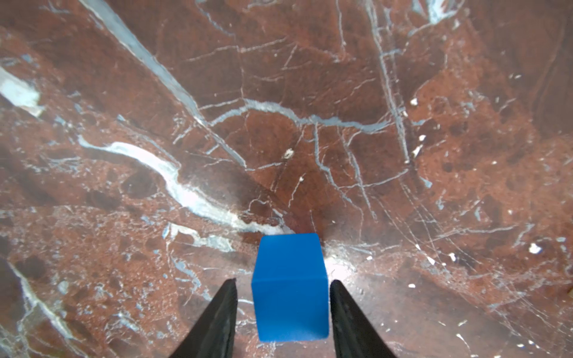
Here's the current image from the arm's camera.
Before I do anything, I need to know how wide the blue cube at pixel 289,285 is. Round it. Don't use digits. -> three centimetres
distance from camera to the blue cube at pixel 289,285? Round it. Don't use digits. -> eight centimetres
